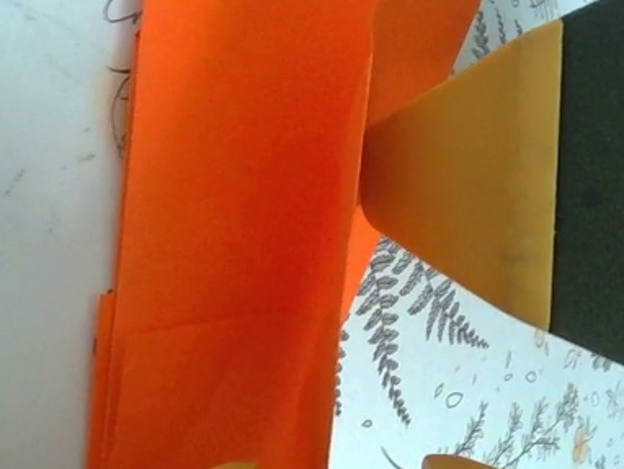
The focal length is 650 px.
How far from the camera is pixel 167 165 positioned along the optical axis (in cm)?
10.0

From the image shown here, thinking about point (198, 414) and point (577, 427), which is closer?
point (198, 414)

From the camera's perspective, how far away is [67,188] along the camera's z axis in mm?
90

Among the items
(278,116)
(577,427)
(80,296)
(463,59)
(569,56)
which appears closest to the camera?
(569,56)

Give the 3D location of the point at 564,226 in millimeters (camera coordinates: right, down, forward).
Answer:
(29, -1, 73)

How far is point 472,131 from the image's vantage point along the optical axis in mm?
80

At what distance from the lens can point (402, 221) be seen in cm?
9.4

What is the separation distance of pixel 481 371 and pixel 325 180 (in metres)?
0.09

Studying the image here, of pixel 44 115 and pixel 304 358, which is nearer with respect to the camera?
pixel 44 115

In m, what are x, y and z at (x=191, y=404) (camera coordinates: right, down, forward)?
(-0.019, 0.027, 0.103)

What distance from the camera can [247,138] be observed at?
0.11m

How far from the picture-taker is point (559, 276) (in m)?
0.07

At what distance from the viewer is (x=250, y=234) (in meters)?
0.11

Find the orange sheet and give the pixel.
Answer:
(245, 103)

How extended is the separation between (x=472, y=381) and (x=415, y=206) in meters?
0.10

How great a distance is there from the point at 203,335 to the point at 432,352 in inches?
3.03

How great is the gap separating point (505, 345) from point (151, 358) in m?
0.13

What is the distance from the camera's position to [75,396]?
0.09 metres
